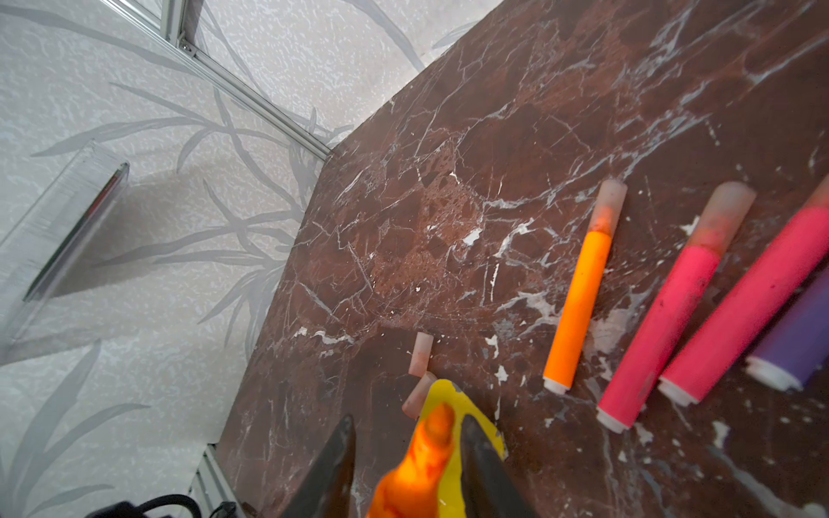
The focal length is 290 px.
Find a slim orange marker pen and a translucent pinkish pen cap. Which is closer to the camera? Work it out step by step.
Slim orange marker pen: pixel (565, 351), depth: about 17.6 cm
Translucent pinkish pen cap: pixel (729, 202), depth: about 14.8 cm
Compare the depths: 14.8 < 17.6
Answer: translucent pinkish pen cap
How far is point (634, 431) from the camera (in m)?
0.150
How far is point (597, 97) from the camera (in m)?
0.244
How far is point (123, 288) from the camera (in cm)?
56.0
